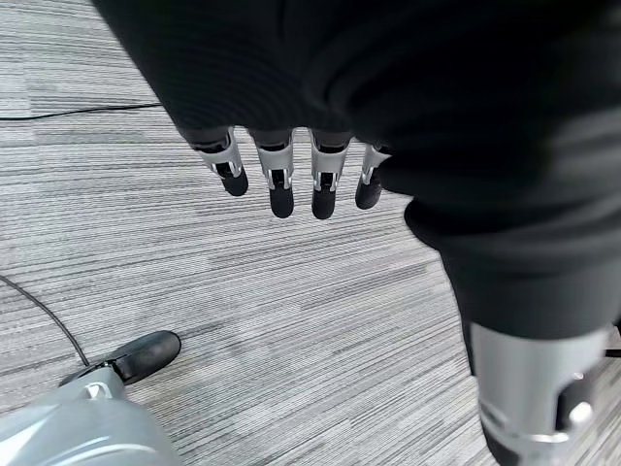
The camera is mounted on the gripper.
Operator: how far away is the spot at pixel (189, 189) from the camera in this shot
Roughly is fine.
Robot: The range from the camera to the spot at pixel (189, 189) is 64 cm.
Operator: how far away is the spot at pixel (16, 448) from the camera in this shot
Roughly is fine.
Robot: The range from the camera to the spot at pixel (16, 448) is 25 cm.
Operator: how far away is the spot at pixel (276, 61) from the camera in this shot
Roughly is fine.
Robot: The range from the camera to the spot at pixel (276, 61) is 6 cm.
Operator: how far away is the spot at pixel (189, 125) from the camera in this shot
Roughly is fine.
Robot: The range from the camera to the spot at pixel (189, 125) is 9 cm.
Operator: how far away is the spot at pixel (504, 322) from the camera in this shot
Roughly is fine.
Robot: The range from the camera to the spot at pixel (504, 322) is 7 cm.
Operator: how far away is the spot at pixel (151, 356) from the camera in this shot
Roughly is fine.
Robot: The range from the camera to the spot at pixel (151, 356) is 51 cm.
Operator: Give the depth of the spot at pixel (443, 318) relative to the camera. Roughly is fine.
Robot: Measured from the camera, the spot at pixel (443, 318) is 93 cm away.
